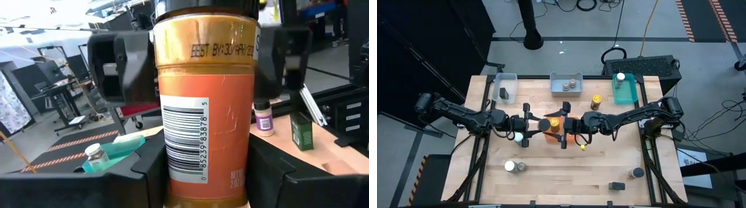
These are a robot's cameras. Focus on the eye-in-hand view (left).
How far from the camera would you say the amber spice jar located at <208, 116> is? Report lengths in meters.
0.068 m.

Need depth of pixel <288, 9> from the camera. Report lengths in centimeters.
54.4 cm.

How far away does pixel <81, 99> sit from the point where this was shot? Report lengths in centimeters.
456.0 cm.

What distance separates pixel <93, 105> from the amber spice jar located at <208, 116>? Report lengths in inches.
184.8 in.

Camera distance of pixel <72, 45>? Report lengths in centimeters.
445.4 cm.

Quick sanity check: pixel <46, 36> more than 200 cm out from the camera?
Yes.

